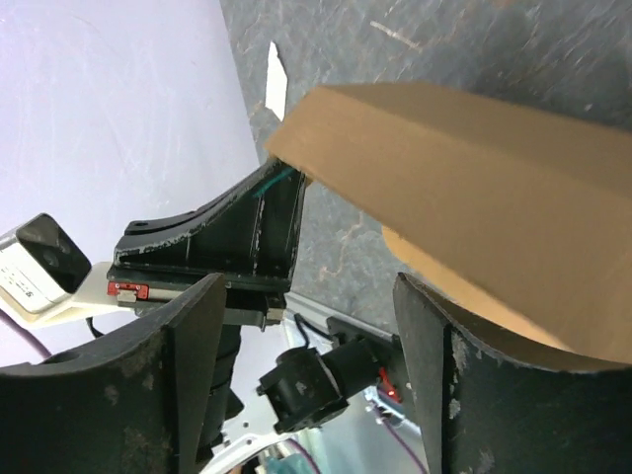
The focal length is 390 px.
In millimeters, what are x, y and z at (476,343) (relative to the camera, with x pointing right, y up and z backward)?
(35, -23, -83)

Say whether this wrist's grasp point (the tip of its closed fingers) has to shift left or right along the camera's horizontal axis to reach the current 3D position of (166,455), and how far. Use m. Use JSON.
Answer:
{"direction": "left", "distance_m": 0.033}

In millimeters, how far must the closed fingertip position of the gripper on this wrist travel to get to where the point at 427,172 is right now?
69

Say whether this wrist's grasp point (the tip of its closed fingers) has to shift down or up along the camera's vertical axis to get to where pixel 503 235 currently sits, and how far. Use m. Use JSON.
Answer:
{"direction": "up", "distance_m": 0.019}

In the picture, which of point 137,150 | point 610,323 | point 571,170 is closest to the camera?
point 610,323

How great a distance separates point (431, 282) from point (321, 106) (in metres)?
0.23

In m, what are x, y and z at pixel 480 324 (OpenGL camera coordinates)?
(0.041, -0.022, -0.096)

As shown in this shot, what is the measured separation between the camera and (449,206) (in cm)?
15.0

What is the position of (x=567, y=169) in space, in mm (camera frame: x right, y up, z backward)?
(91, 25, -138)

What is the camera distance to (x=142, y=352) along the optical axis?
0.08 m

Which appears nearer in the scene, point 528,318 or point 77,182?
point 528,318

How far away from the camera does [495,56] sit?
0.26 m

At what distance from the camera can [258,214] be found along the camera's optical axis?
0.23 m

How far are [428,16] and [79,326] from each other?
641 millimetres

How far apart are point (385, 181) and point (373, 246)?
286 millimetres

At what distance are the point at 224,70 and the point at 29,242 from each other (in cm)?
58.1

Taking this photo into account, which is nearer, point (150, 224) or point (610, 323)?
point (610, 323)

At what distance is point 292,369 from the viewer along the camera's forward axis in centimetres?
44.4

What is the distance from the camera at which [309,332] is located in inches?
27.25

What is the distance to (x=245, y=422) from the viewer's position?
0.43 metres

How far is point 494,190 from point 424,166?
0.03 meters

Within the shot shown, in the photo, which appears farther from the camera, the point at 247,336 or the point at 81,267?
the point at 247,336

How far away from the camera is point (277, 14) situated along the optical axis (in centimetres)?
48.3

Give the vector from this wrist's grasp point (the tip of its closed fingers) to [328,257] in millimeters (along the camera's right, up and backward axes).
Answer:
(22, -10, -404)

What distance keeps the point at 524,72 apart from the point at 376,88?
0.339 feet

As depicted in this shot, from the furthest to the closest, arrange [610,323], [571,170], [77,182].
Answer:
[77,182]
[571,170]
[610,323]

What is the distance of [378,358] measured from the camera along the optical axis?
491 millimetres
